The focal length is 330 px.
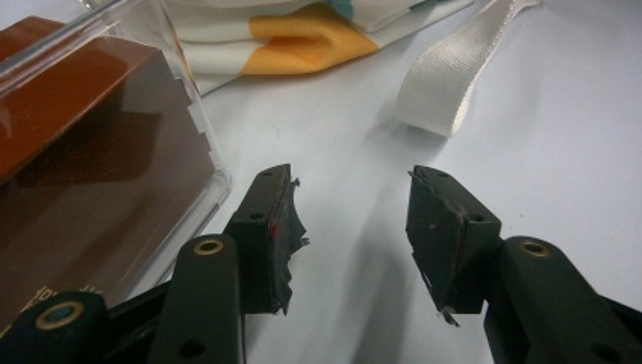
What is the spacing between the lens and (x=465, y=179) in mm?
135

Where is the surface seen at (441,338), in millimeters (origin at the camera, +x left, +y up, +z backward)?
(-37, -49, -102)

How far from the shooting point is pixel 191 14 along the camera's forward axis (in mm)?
152

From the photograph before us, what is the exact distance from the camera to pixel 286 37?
15.8 centimetres

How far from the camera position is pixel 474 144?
0.146m

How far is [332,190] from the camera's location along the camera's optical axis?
0.437 ft

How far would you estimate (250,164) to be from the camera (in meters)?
0.141

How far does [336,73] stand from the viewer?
17.3 centimetres

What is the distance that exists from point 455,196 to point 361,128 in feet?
0.261

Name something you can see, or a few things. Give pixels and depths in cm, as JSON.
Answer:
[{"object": "white bag strap", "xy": [445, 84], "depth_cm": 10.9}, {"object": "brown box", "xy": [82, 144], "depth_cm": 7.5}]

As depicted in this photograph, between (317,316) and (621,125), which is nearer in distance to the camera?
(317,316)

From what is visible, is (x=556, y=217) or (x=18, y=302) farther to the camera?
(x=556, y=217)

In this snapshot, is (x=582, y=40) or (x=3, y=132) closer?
(x=3, y=132)

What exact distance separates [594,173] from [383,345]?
115mm

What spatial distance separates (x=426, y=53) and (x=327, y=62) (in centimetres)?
6.2

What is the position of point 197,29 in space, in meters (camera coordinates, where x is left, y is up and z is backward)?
(0.058, 0.072, -0.155)

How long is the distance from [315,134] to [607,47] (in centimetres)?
17.8

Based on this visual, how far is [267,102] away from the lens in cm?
16.2
